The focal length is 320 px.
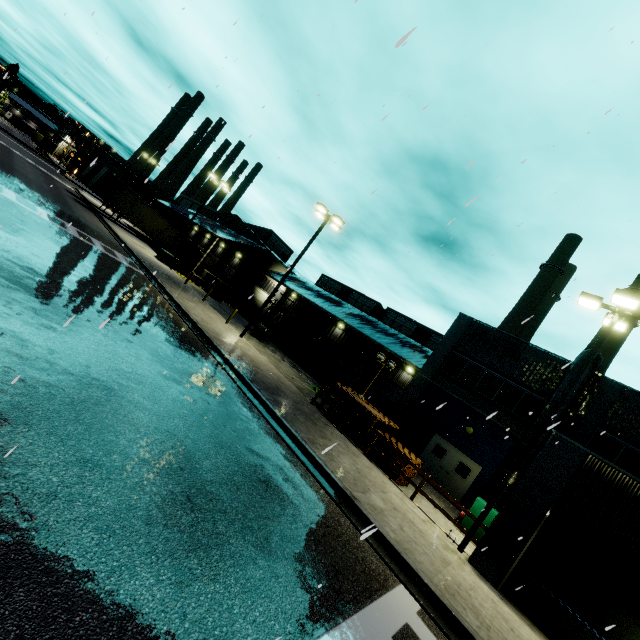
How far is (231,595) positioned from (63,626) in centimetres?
187

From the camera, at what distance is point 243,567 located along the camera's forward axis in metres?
4.50

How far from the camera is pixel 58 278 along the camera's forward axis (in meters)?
9.87

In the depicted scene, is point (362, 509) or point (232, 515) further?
point (362, 509)

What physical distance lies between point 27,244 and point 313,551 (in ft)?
42.3

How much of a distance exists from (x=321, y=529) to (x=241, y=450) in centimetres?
245

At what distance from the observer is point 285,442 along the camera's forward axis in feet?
32.2

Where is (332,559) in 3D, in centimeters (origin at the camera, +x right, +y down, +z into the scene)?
(24, 452, 604)

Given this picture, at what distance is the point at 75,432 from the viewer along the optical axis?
186 inches

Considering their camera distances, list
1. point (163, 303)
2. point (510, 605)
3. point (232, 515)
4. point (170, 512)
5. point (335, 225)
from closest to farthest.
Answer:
point (170, 512) < point (232, 515) < point (510, 605) < point (163, 303) < point (335, 225)

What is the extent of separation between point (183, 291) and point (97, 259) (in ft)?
23.5

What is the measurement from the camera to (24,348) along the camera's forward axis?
571 cm

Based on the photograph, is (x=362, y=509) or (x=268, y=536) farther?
(x=362, y=509)

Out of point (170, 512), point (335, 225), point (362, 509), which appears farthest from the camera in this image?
point (335, 225)

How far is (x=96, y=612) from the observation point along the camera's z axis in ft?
9.64

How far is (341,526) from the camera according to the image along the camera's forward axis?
7.43 meters

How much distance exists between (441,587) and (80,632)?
7476mm

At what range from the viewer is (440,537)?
414 inches

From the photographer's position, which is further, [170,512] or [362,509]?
[362,509]

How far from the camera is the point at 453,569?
8758 mm

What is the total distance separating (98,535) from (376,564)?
576 centimetres

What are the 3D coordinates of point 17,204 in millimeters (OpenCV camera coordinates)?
(-14150, -5403, 14969)

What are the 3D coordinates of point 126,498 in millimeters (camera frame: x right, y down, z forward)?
(-2577, 2377, 4262)
